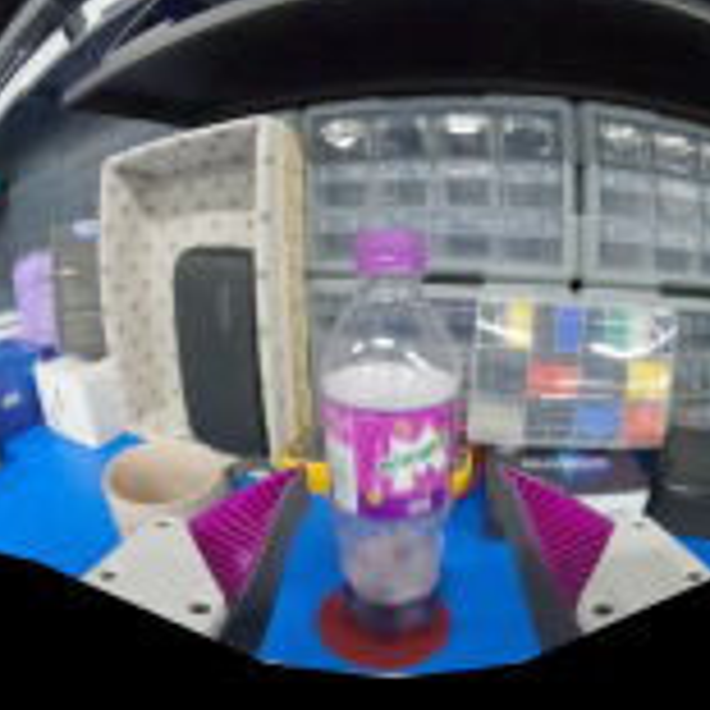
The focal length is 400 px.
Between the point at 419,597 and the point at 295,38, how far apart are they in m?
0.457

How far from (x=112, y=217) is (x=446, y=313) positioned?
0.402 meters

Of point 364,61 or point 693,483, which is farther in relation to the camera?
point 364,61

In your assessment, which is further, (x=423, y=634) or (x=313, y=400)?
(x=313, y=400)

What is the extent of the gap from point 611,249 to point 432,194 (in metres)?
0.182

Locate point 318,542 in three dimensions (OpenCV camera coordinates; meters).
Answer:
(-0.033, 0.156, 0.306)

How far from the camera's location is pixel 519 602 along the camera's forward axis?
0.223m

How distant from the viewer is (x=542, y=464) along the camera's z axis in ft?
1.004

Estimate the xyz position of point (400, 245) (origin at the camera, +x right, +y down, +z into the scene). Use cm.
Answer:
(1.6, -4.0, 14.1)

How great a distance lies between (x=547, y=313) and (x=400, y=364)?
0.229 m

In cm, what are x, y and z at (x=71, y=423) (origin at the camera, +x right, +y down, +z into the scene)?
(-37.9, 10.1, 42.2)

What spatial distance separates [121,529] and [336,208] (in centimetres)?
35.1

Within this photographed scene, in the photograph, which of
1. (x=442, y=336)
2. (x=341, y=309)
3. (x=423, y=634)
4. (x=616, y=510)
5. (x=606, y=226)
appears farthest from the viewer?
(x=341, y=309)

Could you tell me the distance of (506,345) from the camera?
0.329 m

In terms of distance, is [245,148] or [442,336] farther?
[245,148]

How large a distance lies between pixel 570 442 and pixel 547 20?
373mm

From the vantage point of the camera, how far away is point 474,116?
0.317m

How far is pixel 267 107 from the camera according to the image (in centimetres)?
52.8

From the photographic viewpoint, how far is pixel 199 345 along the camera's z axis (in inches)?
14.88

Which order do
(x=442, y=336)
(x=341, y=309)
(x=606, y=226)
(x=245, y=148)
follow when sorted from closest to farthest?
(x=442, y=336) < (x=606, y=226) < (x=245, y=148) < (x=341, y=309)

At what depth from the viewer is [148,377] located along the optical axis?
0.489 meters

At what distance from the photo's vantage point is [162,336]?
49.2cm

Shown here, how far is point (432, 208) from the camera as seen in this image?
0.362 metres
